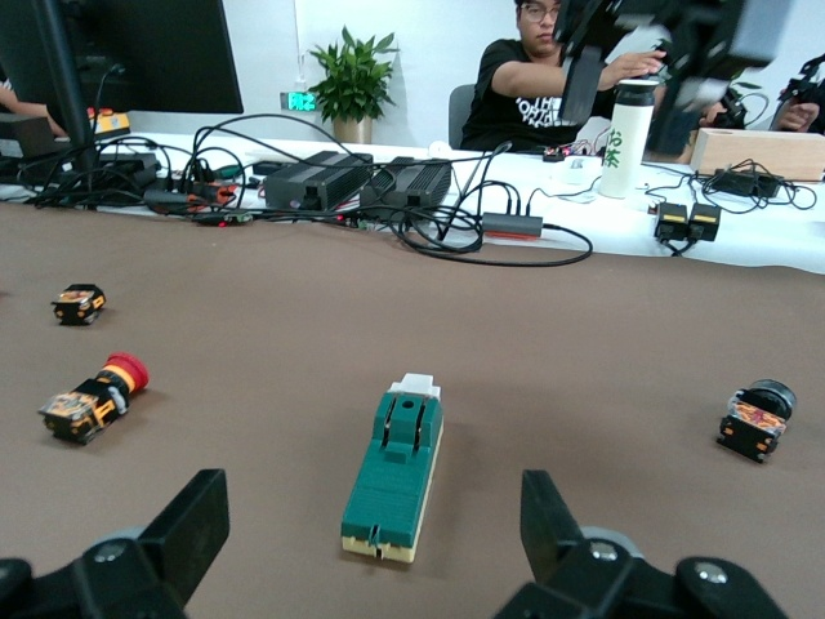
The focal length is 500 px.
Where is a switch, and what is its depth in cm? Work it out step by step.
Position in the image: (395, 470)
Edges: (364, 457), (433, 473)
Apparent size = √((433 - 364)² + (473 - 457)²) = 71 px
True size ≈ 4.7 cm
Distance from the camera = focal length × true size / apparent size = 500 × 4.7 / 71 = 33.1 cm
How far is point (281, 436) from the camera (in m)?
0.394
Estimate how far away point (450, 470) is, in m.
0.365
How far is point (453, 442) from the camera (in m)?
0.389
